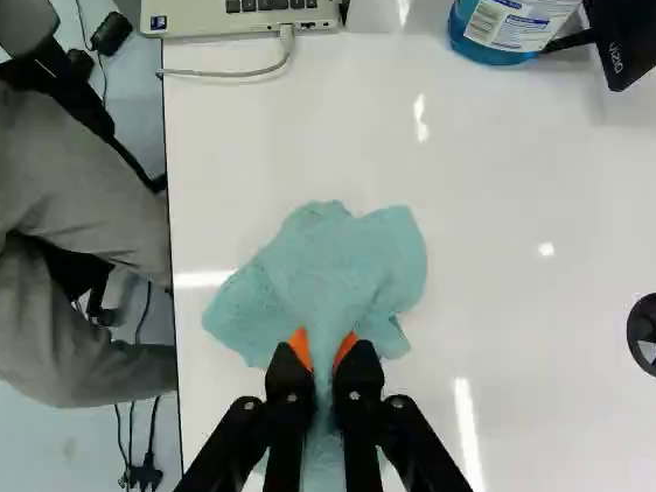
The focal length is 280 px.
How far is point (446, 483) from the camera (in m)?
0.091
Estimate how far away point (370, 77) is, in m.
0.307
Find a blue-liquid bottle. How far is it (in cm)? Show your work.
Location: (513, 29)
Opposite edges: (448, 29), (557, 29)
Span in pixels = 557 − 448 = 109 px
Physical span ≈ 10.5 cm
Distance = focal length × physical span ÷ span in pixels = 280 × 10.5 ÷ 109 = 27.0 cm
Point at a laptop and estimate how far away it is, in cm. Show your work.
Location: (167, 14)
Opposite edges: (141, 15), (339, 15)
Span in pixels = 339 − 141 = 198 px
Physical span ≈ 21.6 cm
Distance = focal length × physical span ÷ span in pixels = 280 × 21.6 ÷ 198 = 30.5 cm
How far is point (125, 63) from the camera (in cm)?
114.5
